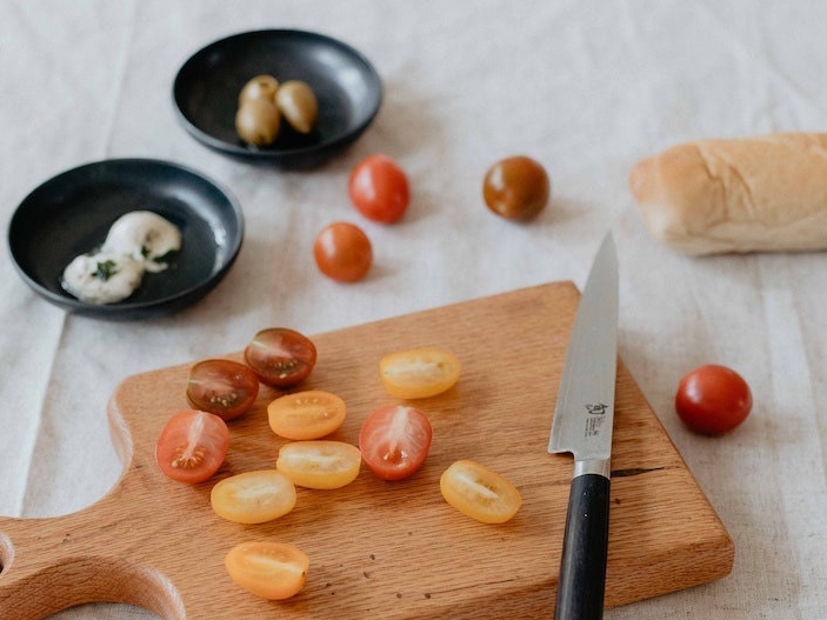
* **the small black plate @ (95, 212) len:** 112 mm
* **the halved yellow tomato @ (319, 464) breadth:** 20 mm
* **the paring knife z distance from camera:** 723 mm
